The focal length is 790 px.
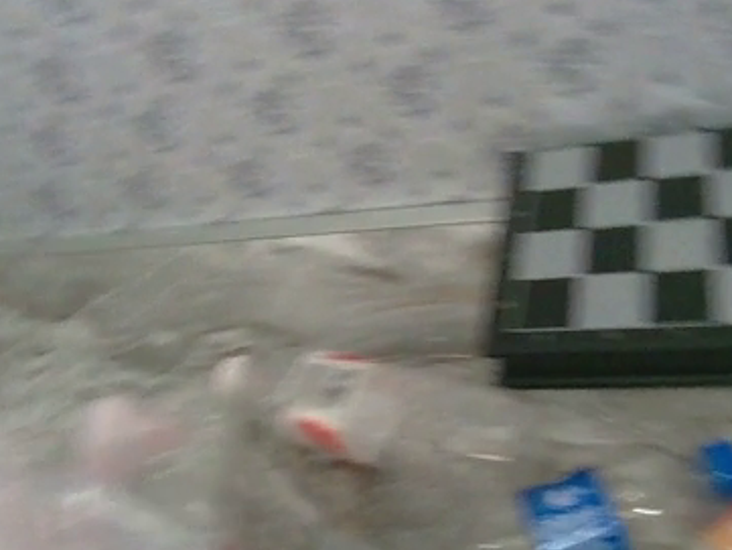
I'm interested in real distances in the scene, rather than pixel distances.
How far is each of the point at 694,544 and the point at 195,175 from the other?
0.505 m

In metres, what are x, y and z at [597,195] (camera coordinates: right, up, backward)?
(0.156, 0.053, -0.538)

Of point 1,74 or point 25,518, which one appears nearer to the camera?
point 25,518

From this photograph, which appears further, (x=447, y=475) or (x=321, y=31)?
(x=321, y=31)

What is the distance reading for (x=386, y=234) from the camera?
2.128ft

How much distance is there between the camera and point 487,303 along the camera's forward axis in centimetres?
51.5

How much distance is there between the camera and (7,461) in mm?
224

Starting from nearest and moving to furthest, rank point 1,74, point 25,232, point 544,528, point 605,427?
point 544,528, point 605,427, point 1,74, point 25,232

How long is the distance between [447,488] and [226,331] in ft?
0.797

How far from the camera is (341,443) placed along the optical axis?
1.569 ft

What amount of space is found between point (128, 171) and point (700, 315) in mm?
510

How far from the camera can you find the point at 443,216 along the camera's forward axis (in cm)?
64.5

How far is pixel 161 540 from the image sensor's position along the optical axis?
19.7 cm

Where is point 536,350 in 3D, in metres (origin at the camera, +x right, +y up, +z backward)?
(0.103, -0.046, -0.479)

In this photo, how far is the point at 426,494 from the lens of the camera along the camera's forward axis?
0.487 meters

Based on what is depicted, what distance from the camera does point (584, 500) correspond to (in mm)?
387

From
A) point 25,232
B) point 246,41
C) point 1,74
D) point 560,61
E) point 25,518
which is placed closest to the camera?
point 25,518

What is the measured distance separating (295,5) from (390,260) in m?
0.200

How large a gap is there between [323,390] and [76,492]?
0.277m

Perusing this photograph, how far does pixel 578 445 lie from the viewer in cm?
47.2

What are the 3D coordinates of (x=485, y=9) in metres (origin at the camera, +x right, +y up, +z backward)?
(0.077, 0.171, -0.522)

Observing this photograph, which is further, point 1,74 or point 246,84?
point 1,74

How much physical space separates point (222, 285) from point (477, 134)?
248 millimetres
